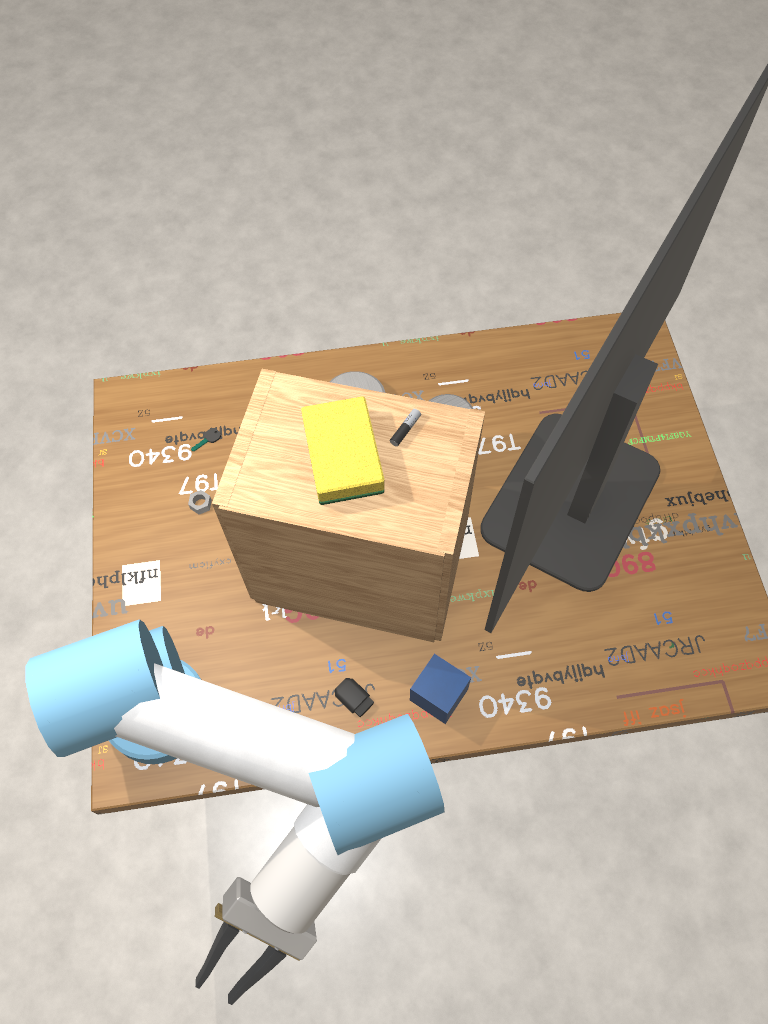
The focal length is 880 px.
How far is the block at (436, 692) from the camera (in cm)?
103.5
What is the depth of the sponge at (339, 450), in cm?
86.7
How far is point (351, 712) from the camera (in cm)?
100.6
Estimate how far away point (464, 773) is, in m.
1.568
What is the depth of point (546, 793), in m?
1.550
